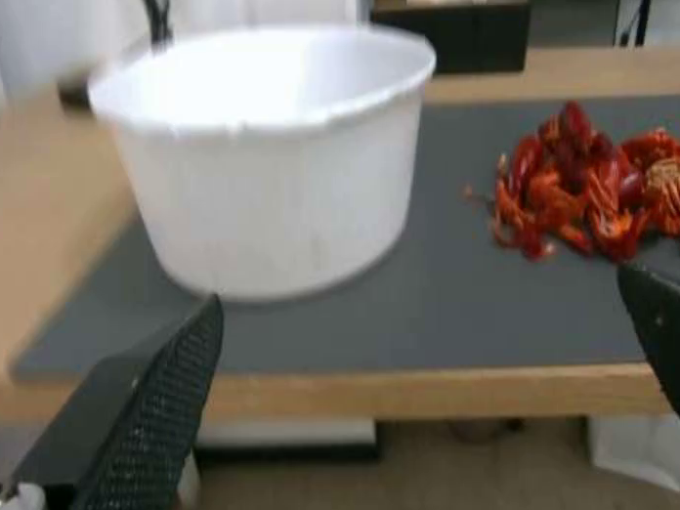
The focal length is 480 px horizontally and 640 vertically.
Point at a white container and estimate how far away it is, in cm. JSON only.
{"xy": [269, 141], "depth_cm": 22.9}
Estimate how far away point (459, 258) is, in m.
0.34
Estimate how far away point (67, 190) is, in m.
0.44
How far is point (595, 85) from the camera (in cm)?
65.3
